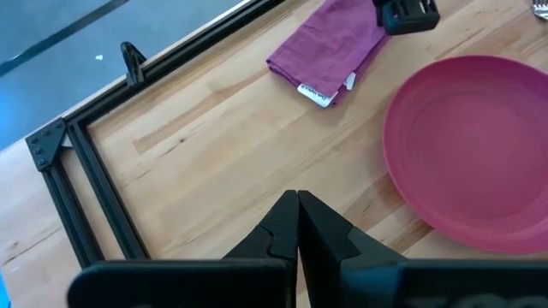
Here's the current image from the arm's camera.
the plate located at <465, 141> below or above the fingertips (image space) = above
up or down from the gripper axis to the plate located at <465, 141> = down
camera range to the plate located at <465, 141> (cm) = 36.5
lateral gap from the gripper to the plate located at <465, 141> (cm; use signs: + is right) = 24.0
